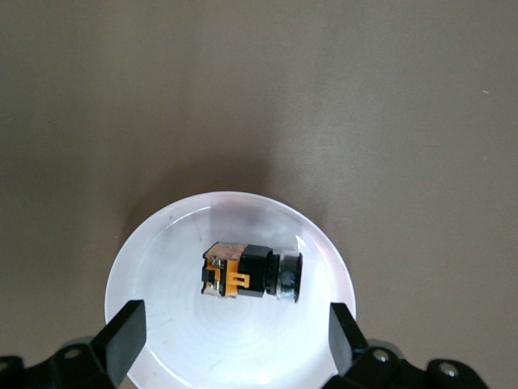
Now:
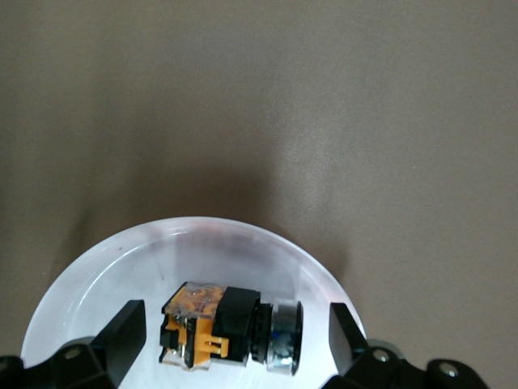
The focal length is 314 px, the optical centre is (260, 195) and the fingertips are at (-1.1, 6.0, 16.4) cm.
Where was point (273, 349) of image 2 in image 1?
[281, 283]
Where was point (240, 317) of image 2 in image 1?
[257, 261]
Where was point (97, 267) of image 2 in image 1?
[154, 231]
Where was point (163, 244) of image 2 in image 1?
[200, 214]
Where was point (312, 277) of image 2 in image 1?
[310, 237]
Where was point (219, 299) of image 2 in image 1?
[242, 251]
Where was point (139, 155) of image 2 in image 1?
[182, 149]
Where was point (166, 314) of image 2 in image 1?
[205, 258]
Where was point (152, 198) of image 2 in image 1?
[191, 180]
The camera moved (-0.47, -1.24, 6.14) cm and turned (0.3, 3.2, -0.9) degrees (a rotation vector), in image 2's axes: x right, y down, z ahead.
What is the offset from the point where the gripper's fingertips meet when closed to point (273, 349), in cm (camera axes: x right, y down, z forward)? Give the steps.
Match in image 1: (281, 283)
Lens distortion: small
Without the rotation = (281, 283) rotated by (-0.3, -3.2, 0.9) degrees = (262, 285)
Parallax in y = 285 − 349 = -64 px
Pixels from centre = 285 − 195 = 90 px
Depth = (focal length × move down − pixels from centre × move ahead) / parallax = (314 × (-1.24) − 90 × 6.14) / (-64) = (-389.36 − 552.6) / (-64) = -941.96 / (-64) = 14.7 cm
Right of the camera = (x − centre x) × depth / focal length = (273 − 260) × 14.7 / 314 = 0.6 cm
Down from the camera = (y − centre y) × depth / focal length = (349 − 195) × 14.7 / 314 = 7.2 cm
Offset = (right, down, depth) − fingertips = (0.6, 7.2, 14.7) − (-1.1, 6.0, 16.4) = (1.7, 1.2, -1.7) cm
If I closed now, would that point be between the fingertips? maybe
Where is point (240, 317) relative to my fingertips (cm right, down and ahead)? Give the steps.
Match in image 1: (257, 261)
Lens distortion: small
Without the rotation = (257, 261) rotated by (-0.3, -3.2, 0.9) degrees = (238, 263)
Parallax in y = 263 − 317 = -54 px
Pixels from centre = 263 − 195 = 68 px
Depth = (focal length × move down − pixels from centre × move ahead) / parallax = (314 × (-1.24) − 68 × 6.14) / (-54) = (-389.36 − 417.52) / (-54) = -806.88 / (-54) = 14.9 cm
Right of the camera = (x − centre x) × depth / focal length = (240 − 260) × 14.9 / 314 = -0.9 cm
Down from the camera = (y − centre y) × depth / focal length = (317 − 195) × 14.9 / 314 = 5.8 cm
Offset = (right, down, depth) − fingertips = (-0.9, 5.8, 14.9) − (-1.1, 6.0, 16.4) = (0.2, -0.2, -1.5) cm
If I closed now, would that point be between the fingertips? yes
